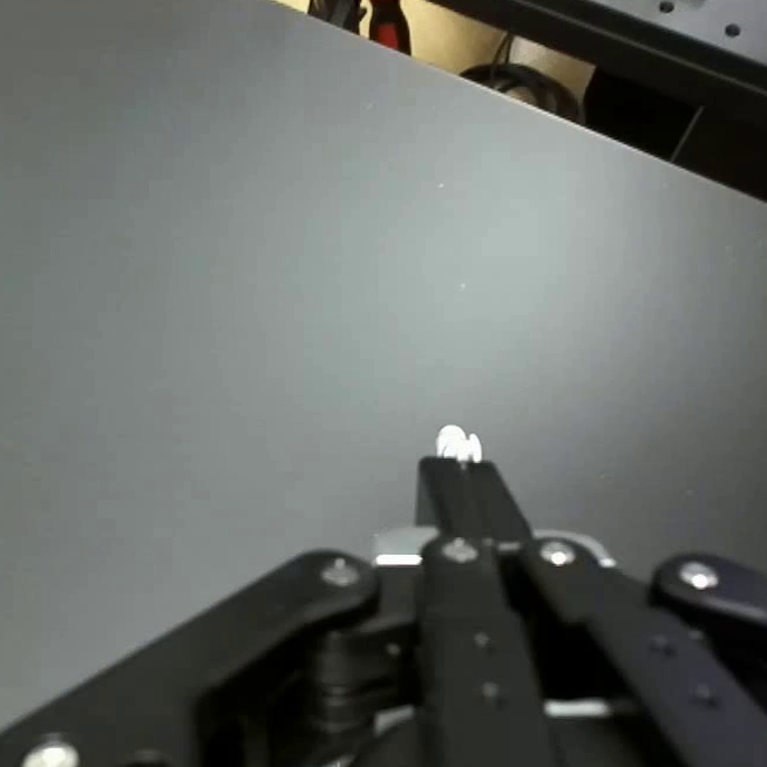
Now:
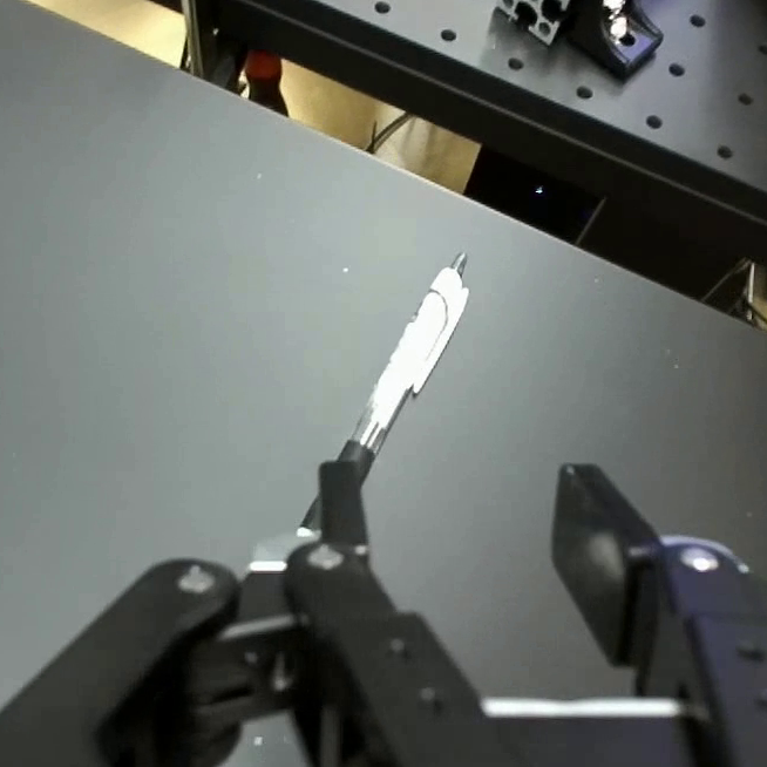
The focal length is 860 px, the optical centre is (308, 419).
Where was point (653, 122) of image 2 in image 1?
[732, 30]
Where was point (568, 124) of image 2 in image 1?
[650, 38]
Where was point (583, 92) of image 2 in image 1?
[665, 6]
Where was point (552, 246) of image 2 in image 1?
[628, 155]
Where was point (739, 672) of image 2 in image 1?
on the gripper
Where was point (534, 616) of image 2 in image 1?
[593, 468]
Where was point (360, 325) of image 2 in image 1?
[455, 232]
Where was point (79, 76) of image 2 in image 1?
[221, 29]
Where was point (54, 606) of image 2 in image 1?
[218, 457]
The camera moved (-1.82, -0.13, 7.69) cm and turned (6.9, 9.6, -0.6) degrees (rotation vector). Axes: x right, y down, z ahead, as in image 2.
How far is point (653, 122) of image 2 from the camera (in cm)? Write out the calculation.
Match in image 1: (732, 30)
Lens distortion: small
With the camera's turn undone = (732, 30) rotated by (-6.9, -9.6, 0.6) degrees = (554, 172)
Disparity in x = 554 − 653 = -99 px
Pixels from centre = 554 − 308 = 246 px
Depth = (focal length × move right − pixels from centre × move ahead) ÷ disparity = (860 × (-1.82) − 246 × 7.69) ÷ (-99) = (-1565.2 − 1891.74) ÷ (-99) = -3456.94 ÷ (-99) = 34.9 cm
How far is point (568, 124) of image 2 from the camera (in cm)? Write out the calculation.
Match in image 1: (650, 38)
Lens distortion: small
With the camera's turn undone = (650, 38) rotated by (-6.9, -9.6, 0.6) degrees = (484, 174)
Disparity in x = 484 − 568 = -84 px
Pixels from centre = 484 − 308 = 176 px
Depth = (focal length × move right − pixels from centre × move ahead) ÷ disparity = (860 × (-1.82) − 176 × 7.69) ÷ (-84) = (-1565.2 − 1353.44) ÷ (-84) = -2918.64 ÷ (-84) = 34.7 cm
